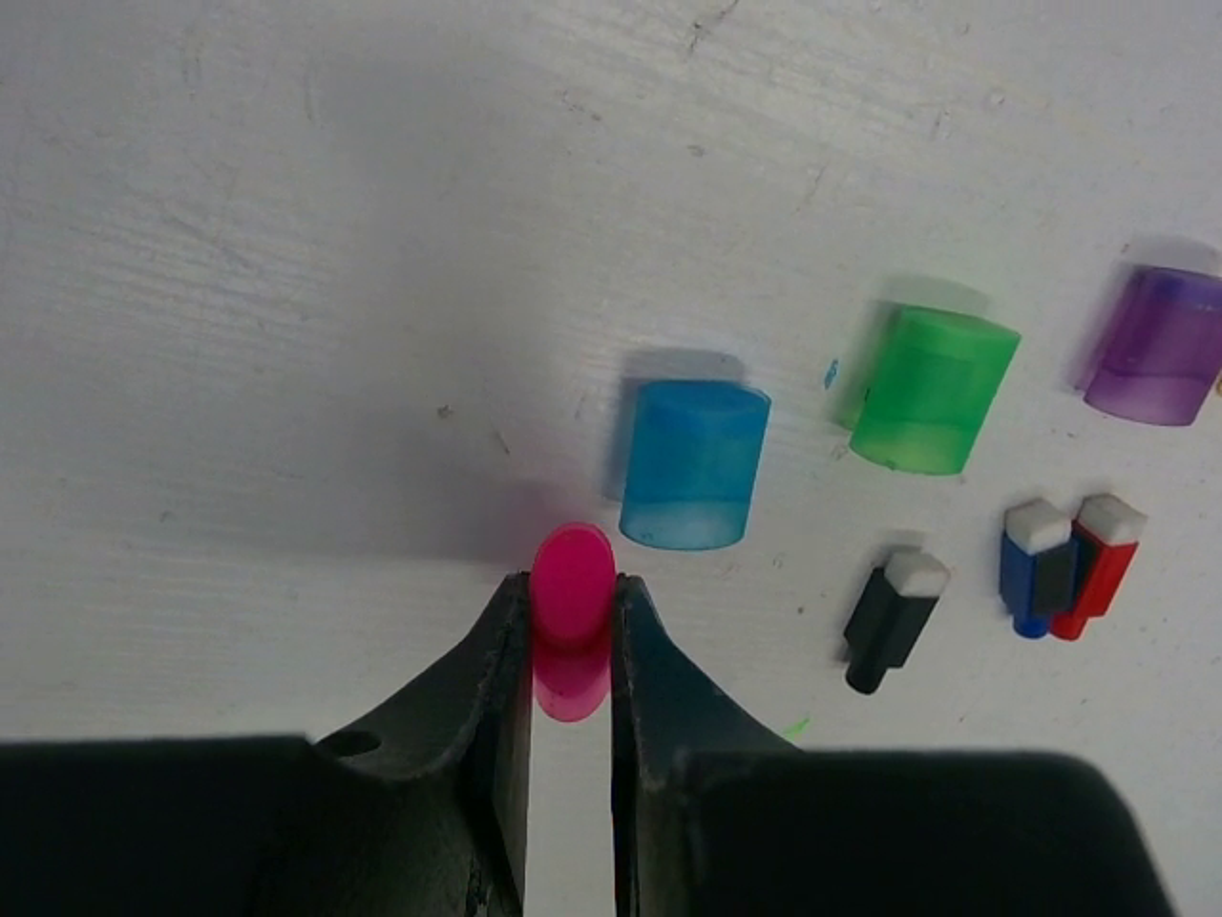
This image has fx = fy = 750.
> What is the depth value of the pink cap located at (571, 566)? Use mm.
134 mm
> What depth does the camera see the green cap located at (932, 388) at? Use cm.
14.4 cm
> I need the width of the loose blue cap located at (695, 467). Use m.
0.026 m
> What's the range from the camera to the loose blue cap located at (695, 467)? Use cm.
14.1 cm
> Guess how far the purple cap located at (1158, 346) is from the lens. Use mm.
152 mm
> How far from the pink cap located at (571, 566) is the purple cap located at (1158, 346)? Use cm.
12.8 cm
